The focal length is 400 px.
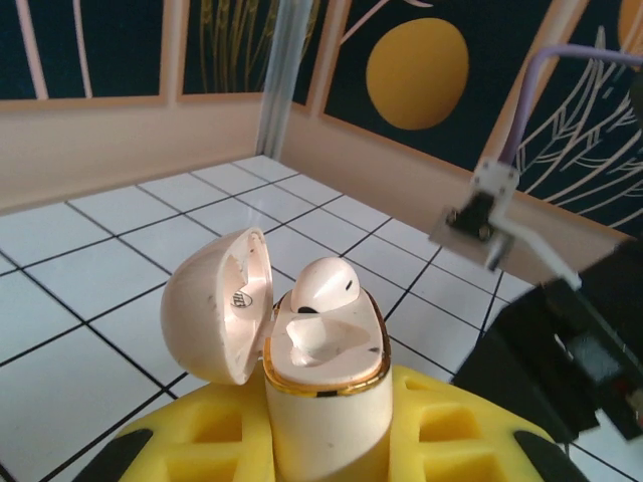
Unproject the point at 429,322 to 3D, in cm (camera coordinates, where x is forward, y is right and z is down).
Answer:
(46.7, 12.9, 9.4)

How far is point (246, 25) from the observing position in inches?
26.43

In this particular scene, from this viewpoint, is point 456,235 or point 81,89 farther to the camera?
point 81,89

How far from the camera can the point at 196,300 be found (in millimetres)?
61

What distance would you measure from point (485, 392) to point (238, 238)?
0.536 feet

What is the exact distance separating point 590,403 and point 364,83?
66.1cm

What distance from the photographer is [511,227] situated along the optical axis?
0.669 ft

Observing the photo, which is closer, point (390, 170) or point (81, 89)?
point (81, 89)

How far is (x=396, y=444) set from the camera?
0.198ft

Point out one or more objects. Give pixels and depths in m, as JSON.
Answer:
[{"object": "charging case", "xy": [327, 386], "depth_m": 0.059}]

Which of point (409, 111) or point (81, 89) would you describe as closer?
point (81, 89)

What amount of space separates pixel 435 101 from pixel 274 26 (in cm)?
32.9

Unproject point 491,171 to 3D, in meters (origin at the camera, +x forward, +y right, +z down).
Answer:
(0.205, 0.089, -0.037)

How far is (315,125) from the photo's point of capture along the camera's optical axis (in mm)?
801

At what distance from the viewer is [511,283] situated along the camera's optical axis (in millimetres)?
604

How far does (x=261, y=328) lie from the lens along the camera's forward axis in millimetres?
83

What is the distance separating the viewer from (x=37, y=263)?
1.279 feet

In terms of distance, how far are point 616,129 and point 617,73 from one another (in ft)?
0.243
